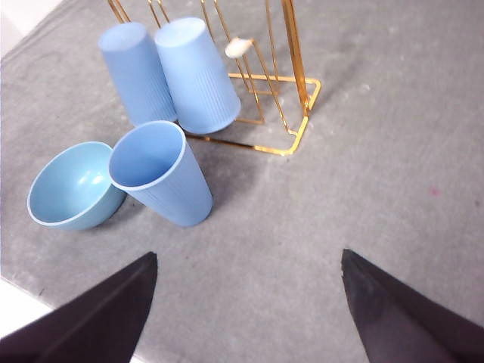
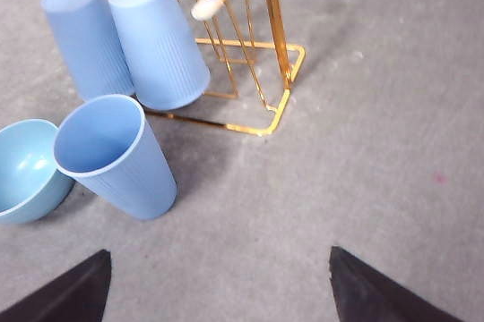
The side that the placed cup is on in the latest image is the left.
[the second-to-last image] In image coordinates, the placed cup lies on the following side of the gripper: left.
